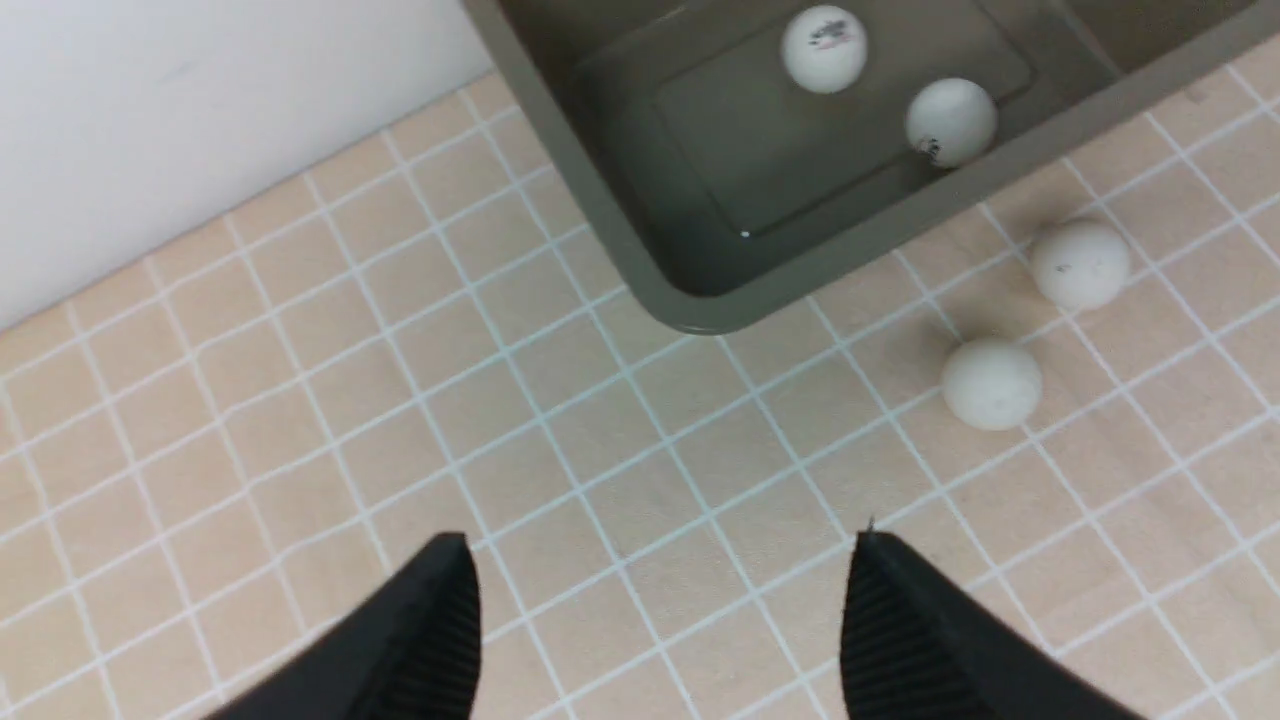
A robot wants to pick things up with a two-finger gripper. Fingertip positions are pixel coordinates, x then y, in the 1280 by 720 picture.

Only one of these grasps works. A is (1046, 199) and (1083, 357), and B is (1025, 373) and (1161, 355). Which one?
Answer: A

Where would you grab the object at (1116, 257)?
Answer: [[1012, 235], [1128, 317]]

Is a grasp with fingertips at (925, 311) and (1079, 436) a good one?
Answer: Yes

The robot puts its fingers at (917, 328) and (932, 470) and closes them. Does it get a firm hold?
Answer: No

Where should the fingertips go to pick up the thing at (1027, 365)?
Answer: [[927, 346], [1039, 439]]

